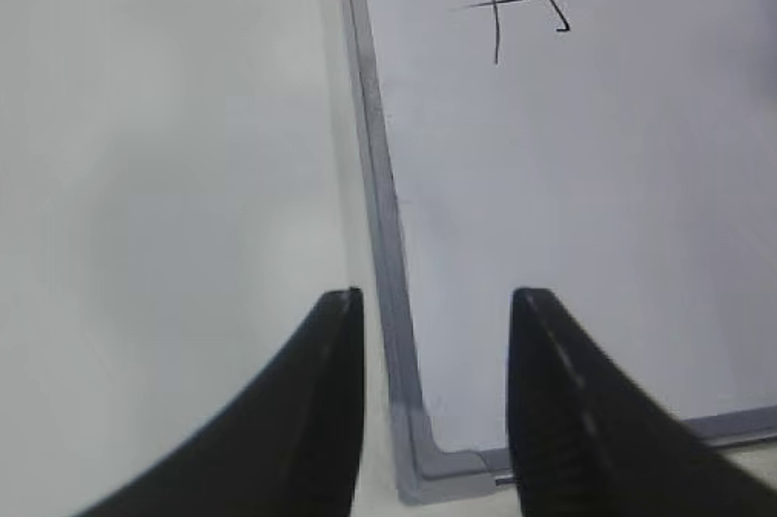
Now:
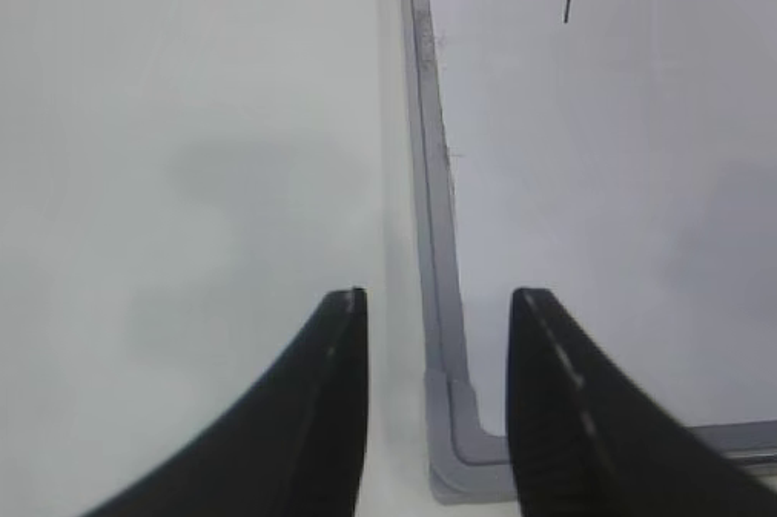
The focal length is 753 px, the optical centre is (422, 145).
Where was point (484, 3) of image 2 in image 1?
[422, 46]
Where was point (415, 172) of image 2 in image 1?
[371, 221]
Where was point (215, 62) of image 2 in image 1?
[184, 115]
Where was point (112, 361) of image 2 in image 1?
[132, 408]
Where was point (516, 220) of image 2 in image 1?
[457, 262]
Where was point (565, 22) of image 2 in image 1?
[497, 62]
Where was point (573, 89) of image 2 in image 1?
[502, 133]
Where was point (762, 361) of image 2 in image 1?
[649, 375]
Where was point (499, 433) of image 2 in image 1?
[454, 450]
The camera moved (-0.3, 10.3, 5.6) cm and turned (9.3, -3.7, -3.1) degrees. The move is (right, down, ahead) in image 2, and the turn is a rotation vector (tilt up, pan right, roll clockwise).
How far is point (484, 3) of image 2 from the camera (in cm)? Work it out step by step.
Match in image 1: (422, 46)
Lens distortion: small
Corrected for the turn = (422, 46) rotated by (-9.3, 3.7, 3.1) degrees = (473, 170)
Shift in y = 170 − 3 = 167 px
Pixels from centre = 170 − 145 = 25 px
Depth = (focal length × move down − pixels from centre × move ahead) / shift = (753 × 10.3 − 25 × 5.6) / 167 = (7755.9 − 140) / 167 = 7615.9 / 167 = 45.6 cm
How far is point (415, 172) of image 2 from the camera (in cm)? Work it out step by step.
Match in image 1: (371, 221)
Lens distortion: small
Corrected for the turn = (371, 221) rotated by (-9.3, 3.7, 3.1) degrees = (411, 346)
Shift in y = 346 − 172 = 174 px
Pixels from centre = 346 − 145 = 201 px
Depth = (focal length × move down − pixels from centre × move ahead) / shift = (753 × 10.3 − 201 × 5.6) / 174 = (7755.9 − 1125.6) / 174 = 6630.3 / 174 = 38.1 cm
